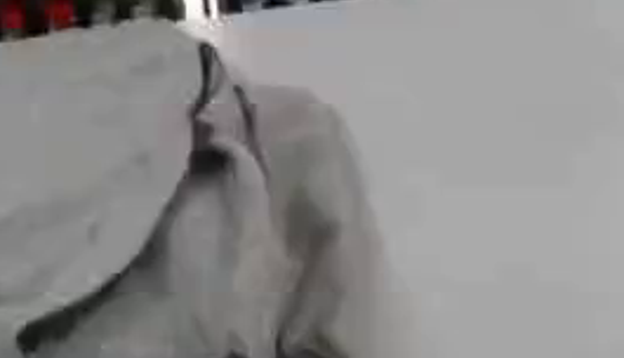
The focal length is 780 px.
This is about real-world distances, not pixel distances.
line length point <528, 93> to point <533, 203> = 10 centimetres
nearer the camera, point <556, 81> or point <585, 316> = point <585, 316>
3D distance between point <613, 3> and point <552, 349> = 33 centimetres
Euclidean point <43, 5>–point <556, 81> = 103 centimetres
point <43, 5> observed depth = 124 centimetres
